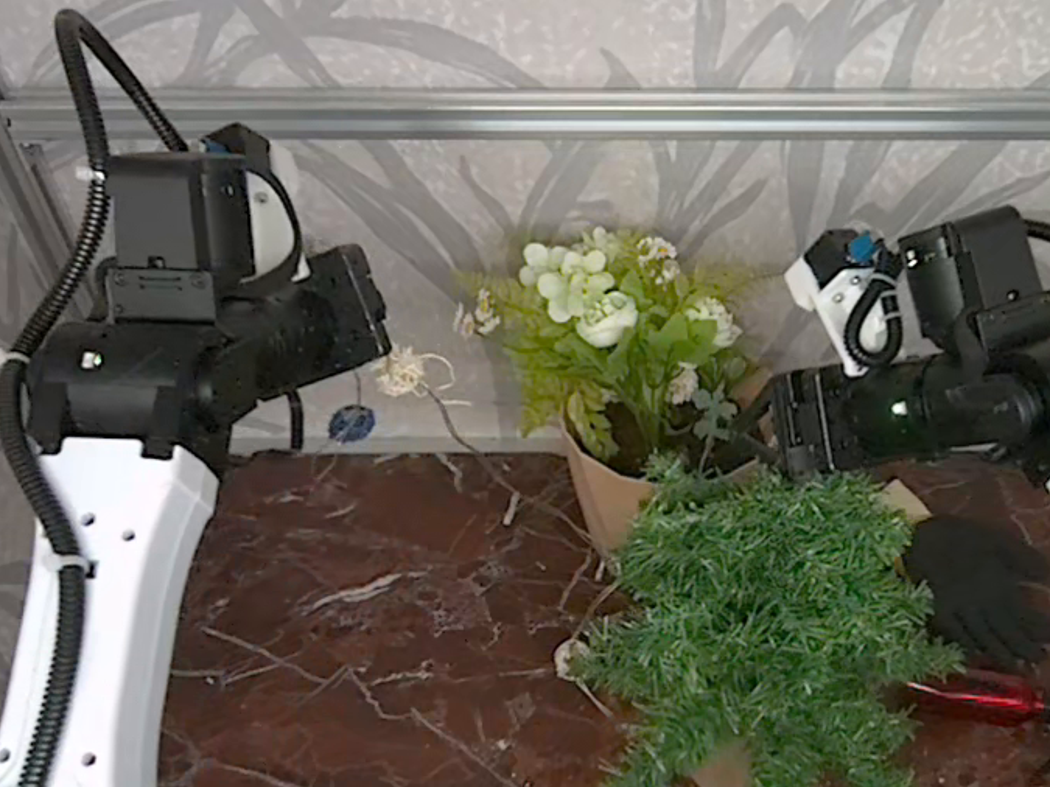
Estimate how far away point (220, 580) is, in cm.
112.8
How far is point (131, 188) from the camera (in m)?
0.528
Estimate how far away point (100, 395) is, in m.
0.500
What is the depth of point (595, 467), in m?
0.975
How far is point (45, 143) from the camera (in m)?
0.983
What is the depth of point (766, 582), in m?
0.780
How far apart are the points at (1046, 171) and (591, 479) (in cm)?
49.9
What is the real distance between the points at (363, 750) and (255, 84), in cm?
57.6
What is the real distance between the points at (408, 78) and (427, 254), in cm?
17.5
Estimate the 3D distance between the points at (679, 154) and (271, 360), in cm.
53.5
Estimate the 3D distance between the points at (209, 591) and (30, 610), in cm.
66.3
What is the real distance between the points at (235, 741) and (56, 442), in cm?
57.9
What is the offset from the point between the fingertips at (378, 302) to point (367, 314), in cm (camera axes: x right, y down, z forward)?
1.9, 3.0, -10.5
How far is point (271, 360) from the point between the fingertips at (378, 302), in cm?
16.4
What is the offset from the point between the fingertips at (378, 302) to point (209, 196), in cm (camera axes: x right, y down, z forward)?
-3.2, -0.6, -20.8
